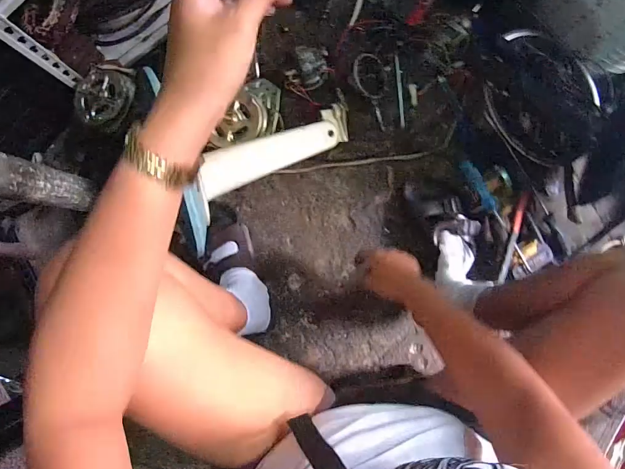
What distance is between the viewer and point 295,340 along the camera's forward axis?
0.72 m

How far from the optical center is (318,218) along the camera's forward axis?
73.1 cm

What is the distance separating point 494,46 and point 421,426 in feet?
2.35

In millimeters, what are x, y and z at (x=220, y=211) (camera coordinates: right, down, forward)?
(-171, -44, 698)

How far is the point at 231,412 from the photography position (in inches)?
13.53

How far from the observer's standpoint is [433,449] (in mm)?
298

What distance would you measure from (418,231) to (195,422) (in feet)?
1.74

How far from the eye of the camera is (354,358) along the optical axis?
719 millimetres

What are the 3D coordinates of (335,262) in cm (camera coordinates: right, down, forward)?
(4.4, 5.4, 72.5)

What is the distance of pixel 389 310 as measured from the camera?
727 mm

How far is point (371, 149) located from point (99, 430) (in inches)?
26.14

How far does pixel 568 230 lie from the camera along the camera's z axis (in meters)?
0.71

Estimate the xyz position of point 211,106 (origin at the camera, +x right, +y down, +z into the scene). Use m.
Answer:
(-0.059, -0.074, 0.209)

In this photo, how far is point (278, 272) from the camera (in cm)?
73.2

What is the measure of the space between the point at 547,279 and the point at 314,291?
43.1 centimetres

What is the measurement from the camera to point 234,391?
356 millimetres
